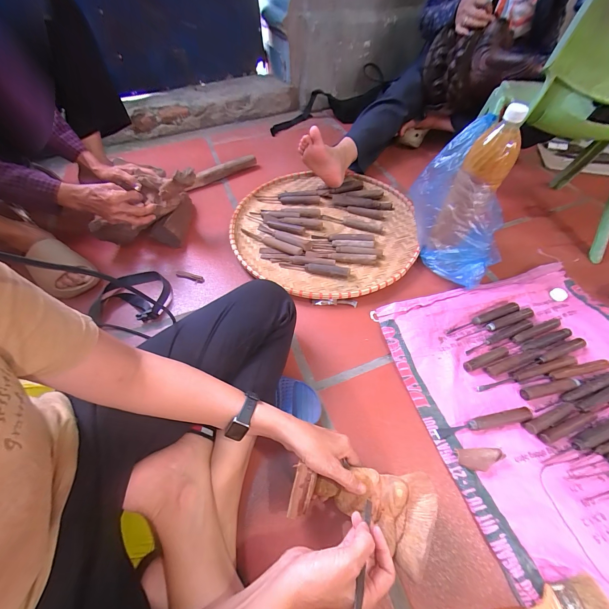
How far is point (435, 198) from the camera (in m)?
0.550
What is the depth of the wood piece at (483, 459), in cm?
45.7
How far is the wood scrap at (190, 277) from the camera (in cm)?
69.1
